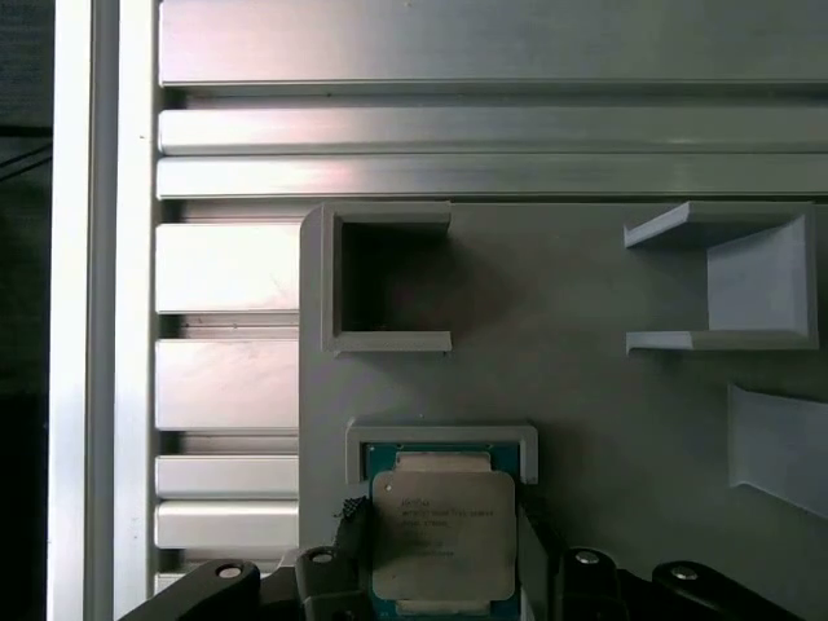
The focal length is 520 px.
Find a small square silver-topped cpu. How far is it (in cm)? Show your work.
Pixel: (446, 533)
Edge pixels: (375, 536), (515, 536)
Size in the image = 515 − 375 = 140 px
Physical size ≈ 4.1 cm
Depth = focal length × physical size ÷ size in the image = 520 × 4.1 ÷ 140 = 15.2 cm
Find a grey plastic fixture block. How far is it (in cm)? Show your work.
Pixel: (757, 245)
Edge pixels: (719, 203), (722, 350)
Size in the image = √((722 − 719)² + (350 − 203)²) = 147 px
Physical size ≈ 3.8 cm
Depth = focal length × physical size ÷ size in the image = 520 × 3.8 ÷ 147 = 13.4 cm
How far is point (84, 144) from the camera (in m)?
0.177
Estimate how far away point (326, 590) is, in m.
0.098
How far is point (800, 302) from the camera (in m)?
0.130
